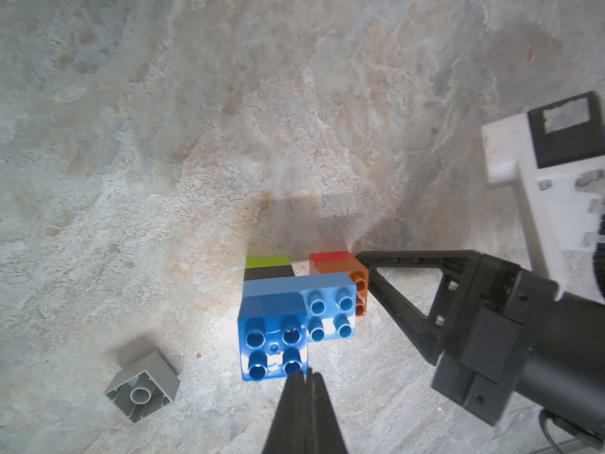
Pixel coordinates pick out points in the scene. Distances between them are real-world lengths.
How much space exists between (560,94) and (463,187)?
10.0cm

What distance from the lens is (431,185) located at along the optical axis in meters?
0.20

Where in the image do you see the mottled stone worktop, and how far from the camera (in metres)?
(111, 157), 0.155 metres

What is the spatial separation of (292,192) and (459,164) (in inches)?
5.20

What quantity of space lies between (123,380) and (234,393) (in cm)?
8.1

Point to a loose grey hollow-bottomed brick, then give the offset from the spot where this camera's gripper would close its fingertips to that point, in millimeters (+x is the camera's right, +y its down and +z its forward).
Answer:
(143, 386), offset (-109, 46, 75)

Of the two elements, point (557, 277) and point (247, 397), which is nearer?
point (557, 277)

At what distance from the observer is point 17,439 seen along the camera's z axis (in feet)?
0.59

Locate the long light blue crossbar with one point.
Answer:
[329, 317]

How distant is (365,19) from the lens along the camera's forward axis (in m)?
0.16

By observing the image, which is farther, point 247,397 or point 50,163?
point 247,397

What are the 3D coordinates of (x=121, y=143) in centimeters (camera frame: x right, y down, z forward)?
(-10.7, -4.6, 15.5)

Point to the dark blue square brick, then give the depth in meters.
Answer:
[273,338], 0.119 meters

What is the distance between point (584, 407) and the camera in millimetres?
100

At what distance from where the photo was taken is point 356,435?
0.24m

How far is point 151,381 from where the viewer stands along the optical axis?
0.569 ft

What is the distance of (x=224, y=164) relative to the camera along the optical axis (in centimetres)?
16.7

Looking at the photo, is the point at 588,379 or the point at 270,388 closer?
the point at 588,379

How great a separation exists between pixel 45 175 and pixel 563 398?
0.927 feet

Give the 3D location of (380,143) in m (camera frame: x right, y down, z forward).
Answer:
(0.055, -0.055, 0.183)

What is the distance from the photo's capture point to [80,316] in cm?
17.1
